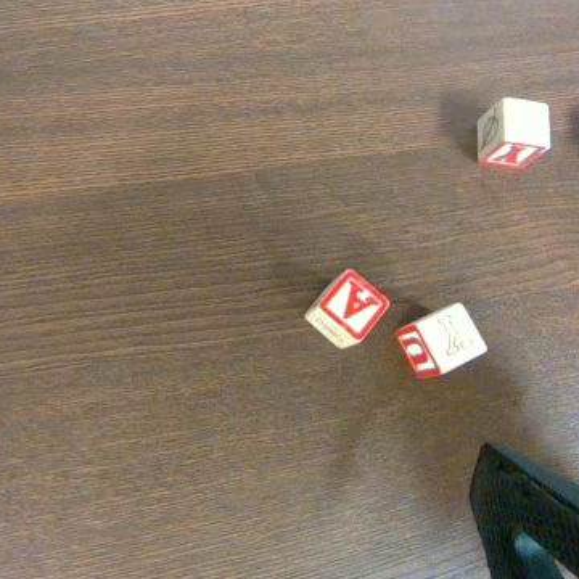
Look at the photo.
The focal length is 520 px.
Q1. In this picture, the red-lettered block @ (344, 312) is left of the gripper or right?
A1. right

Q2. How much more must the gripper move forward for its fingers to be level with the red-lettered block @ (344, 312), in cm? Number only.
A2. 17.5

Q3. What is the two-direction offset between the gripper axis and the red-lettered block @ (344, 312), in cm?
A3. right 6.7, down 6.1

